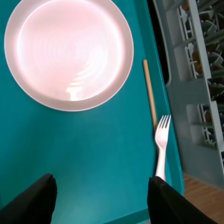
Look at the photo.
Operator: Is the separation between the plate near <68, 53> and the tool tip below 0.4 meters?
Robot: yep
